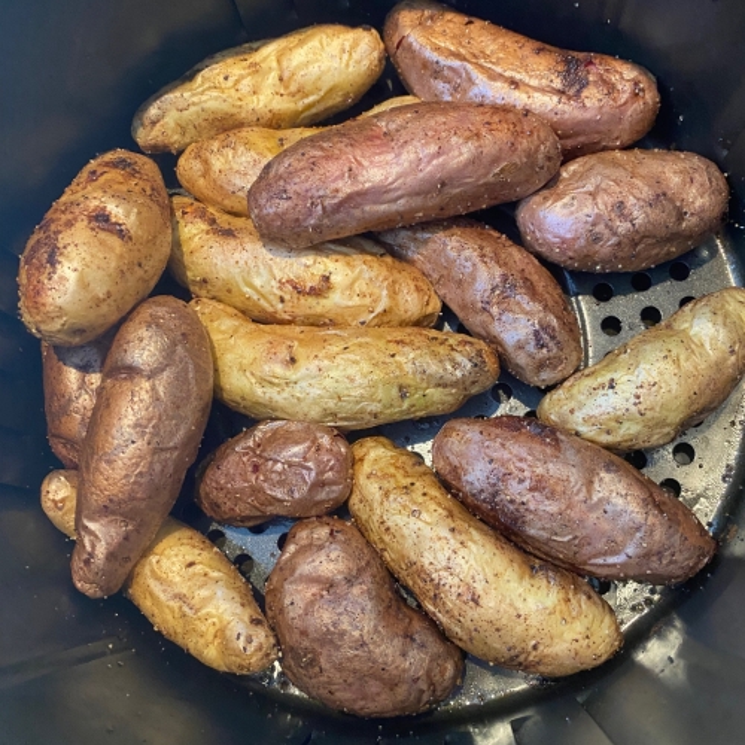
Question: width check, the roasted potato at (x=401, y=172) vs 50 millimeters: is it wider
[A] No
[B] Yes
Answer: [A] No

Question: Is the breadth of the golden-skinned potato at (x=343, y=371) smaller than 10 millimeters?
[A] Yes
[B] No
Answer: [B] No

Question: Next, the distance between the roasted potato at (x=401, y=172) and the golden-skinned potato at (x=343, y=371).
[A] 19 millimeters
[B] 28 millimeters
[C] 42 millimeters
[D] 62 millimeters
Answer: [D] 62 millimeters

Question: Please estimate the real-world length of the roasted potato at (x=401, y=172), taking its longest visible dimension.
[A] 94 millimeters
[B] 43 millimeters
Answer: [A] 94 millimeters

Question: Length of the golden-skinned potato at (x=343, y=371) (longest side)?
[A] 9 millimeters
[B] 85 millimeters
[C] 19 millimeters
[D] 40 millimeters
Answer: [B] 85 millimeters

